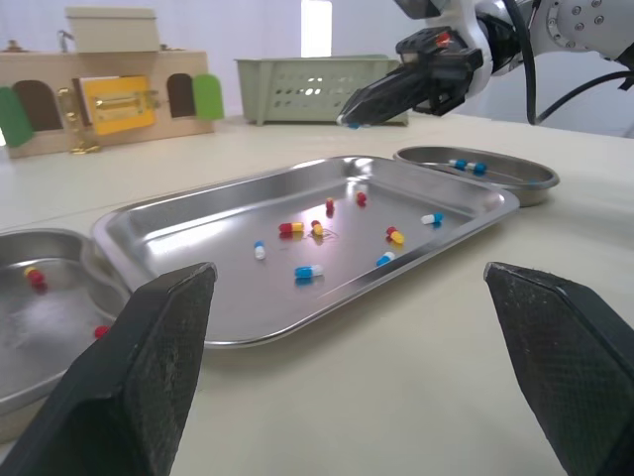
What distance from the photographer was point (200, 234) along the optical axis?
30.8cm

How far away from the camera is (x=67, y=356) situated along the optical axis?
18.3 centimetres

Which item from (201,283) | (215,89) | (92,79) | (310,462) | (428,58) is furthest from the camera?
(215,89)

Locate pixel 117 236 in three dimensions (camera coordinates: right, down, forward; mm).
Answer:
(-142, -2, 265)

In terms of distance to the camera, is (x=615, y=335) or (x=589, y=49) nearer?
(x=615, y=335)

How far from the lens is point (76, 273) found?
0.241 metres

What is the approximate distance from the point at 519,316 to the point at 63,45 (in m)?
0.636

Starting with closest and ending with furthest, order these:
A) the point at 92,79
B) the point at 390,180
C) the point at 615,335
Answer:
the point at 615,335, the point at 390,180, the point at 92,79

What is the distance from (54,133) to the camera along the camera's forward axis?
1.746 feet

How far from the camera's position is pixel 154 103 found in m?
0.591

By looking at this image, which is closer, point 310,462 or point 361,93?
point 310,462

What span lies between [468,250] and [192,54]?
1.752ft

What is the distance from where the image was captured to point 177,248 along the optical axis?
0.943ft

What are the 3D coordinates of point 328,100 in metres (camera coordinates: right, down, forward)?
(0.009, -0.247, 0.690)

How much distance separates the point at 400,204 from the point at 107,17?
45.8 centimetres

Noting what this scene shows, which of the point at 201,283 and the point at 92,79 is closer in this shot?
the point at 201,283

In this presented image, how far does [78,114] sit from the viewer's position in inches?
20.71

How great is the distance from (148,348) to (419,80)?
30.6 centimetres

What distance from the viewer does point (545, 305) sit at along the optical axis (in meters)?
0.078

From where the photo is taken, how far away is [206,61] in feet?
2.026

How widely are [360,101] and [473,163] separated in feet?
0.741

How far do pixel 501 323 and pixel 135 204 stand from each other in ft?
0.919

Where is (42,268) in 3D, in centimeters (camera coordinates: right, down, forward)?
(-18.3, 1.8, 24.8)
